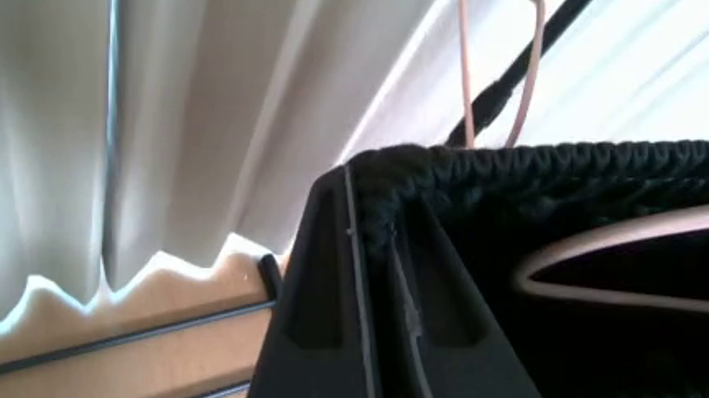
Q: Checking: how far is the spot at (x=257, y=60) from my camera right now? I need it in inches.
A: 29.4 in
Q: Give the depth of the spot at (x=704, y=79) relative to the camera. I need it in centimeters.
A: 127.9 cm
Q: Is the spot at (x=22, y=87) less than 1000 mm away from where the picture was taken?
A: yep
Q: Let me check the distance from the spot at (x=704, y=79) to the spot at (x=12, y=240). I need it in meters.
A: 1.488 m
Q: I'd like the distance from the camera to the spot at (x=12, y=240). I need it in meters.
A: 0.864 m
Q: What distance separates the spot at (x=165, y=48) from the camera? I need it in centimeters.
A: 66.0 cm
